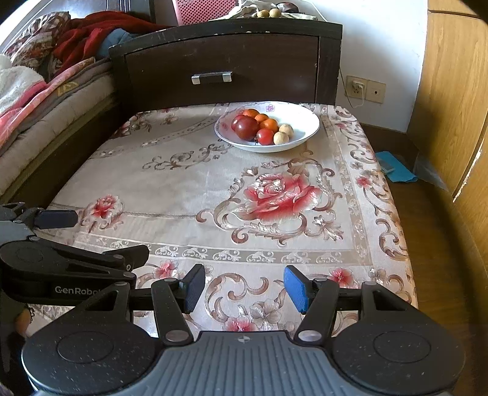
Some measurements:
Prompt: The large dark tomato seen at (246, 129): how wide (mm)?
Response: 38 mm

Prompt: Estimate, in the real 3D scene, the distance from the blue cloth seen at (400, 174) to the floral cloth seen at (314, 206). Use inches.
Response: 28.5 in

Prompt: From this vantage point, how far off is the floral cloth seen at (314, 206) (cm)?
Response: 27.3 cm

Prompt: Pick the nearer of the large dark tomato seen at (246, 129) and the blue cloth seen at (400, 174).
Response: the large dark tomato

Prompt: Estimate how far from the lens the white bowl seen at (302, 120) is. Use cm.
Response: 39.2 cm

